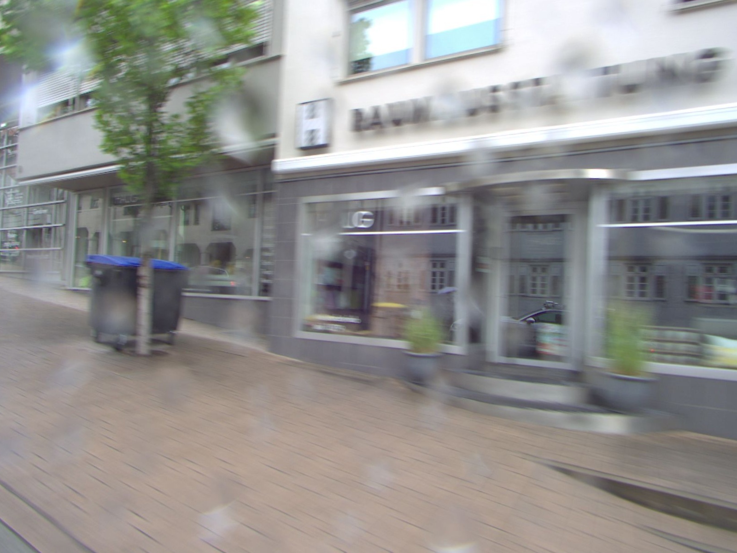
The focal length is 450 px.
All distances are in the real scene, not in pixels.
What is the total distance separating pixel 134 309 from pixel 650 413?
6.72m

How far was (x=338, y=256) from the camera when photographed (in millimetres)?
8638

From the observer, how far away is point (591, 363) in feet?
17.1

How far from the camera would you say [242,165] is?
9625 mm

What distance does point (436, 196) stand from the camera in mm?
6357

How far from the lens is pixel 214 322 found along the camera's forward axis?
33.0 ft

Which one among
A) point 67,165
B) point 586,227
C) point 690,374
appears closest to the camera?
point 690,374

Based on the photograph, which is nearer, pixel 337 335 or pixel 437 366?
pixel 437 366

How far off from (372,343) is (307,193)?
2.52 m

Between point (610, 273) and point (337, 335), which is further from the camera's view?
point (337, 335)

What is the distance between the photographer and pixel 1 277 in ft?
51.0

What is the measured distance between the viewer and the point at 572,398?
5.01 metres

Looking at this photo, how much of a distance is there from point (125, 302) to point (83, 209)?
856 cm

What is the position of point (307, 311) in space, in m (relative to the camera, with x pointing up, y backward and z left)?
(-0.56, -7.49, 1.01)

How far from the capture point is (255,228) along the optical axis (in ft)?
31.0

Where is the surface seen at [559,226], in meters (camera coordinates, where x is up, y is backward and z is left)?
(1.10, -10.46, -4.36)

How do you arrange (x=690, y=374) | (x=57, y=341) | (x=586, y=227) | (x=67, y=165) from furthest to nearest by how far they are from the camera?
(x=67, y=165)
(x=57, y=341)
(x=586, y=227)
(x=690, y=374)

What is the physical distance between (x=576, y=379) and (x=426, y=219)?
318cm

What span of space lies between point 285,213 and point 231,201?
217 inches

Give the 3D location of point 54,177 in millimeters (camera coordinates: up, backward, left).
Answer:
(2315, -11023, 7671)

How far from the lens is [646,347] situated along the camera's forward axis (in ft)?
16.2

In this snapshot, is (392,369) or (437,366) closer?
(437,366)

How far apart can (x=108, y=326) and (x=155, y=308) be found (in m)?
0.69
